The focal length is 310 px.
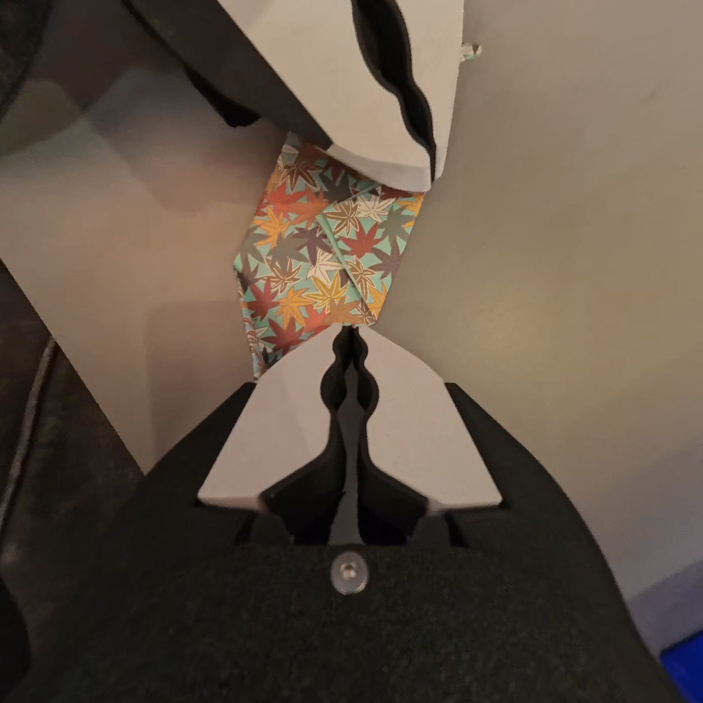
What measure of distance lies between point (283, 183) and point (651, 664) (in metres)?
0.174

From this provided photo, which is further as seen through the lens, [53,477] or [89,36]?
[53,477]

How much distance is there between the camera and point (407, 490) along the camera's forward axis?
6.5 cm

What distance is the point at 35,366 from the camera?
17.4cm

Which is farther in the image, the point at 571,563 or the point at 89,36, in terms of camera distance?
the point at 89,36

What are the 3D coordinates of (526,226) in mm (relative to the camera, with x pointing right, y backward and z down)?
(80, -142, -56)

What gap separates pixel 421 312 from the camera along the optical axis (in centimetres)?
14.5

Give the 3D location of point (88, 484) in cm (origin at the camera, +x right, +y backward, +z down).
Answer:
(-14.4, -17.1, 7.3)

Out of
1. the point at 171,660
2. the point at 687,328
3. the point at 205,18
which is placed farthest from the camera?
the point at 687,328

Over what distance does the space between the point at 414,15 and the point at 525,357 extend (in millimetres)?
129

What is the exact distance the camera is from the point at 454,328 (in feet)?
0.476

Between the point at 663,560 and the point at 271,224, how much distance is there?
24.3 centimetres

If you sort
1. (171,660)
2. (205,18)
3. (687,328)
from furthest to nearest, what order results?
(687,328), (205,18), (171,660)

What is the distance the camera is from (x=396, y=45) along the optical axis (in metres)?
0.096

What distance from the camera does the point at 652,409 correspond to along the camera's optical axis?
5.61 inches

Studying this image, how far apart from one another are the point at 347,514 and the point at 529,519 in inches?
4.27

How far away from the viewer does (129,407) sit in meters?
0.152

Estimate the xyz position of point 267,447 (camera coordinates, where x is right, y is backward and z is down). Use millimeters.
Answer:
(-20, -74, 23)

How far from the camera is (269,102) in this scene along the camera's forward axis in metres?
0.086

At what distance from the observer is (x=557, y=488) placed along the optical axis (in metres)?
0.065

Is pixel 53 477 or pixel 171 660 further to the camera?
pixel 53 477

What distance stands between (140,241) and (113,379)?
0.067 metres

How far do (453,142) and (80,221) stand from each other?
0.176m
